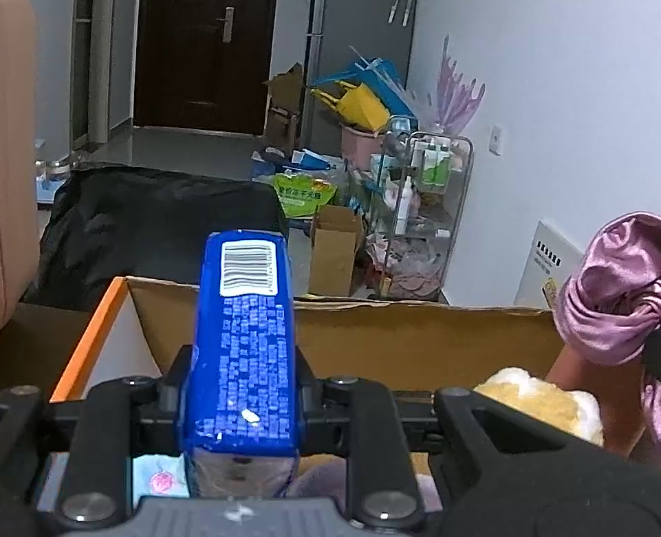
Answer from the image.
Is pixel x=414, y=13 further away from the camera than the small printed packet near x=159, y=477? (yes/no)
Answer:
yes
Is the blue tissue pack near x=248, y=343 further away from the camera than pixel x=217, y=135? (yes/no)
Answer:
no
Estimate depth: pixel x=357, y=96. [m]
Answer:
roughly 2.363 m
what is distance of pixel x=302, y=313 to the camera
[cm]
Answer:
roughly 28.6 cm
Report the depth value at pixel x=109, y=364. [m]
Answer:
roughly 0.219 m
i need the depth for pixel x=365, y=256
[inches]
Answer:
roughly 84.9 in
